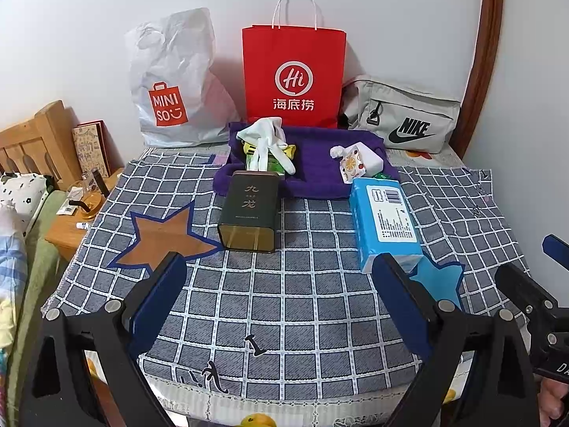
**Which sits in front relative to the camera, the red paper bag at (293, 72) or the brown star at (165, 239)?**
the brown star

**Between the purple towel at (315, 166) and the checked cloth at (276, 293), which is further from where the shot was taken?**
the purple towel

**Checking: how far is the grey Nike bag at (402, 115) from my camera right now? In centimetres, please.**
53.3 centimetres

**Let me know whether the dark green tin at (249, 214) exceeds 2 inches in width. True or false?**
true

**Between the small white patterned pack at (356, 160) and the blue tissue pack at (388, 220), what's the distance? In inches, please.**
6.3 inches

